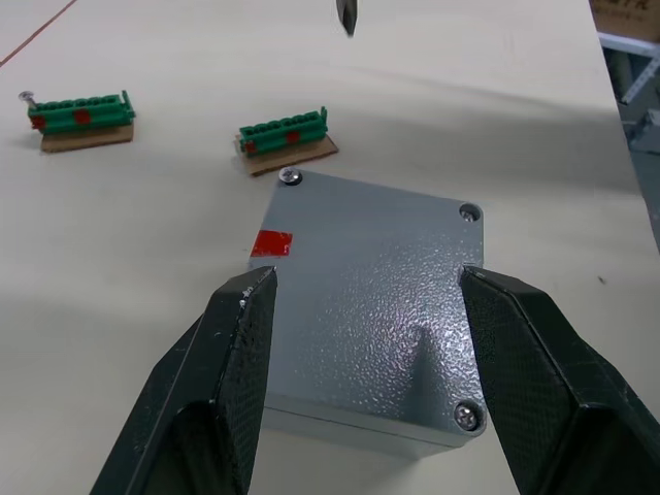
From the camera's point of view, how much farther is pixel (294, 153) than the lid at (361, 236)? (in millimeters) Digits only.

96

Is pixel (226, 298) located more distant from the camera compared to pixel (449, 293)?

no

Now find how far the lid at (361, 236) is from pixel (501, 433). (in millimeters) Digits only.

76

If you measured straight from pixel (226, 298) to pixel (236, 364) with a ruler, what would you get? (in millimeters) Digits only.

14

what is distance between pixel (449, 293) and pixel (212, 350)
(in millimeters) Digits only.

84

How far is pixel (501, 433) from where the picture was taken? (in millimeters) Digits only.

75

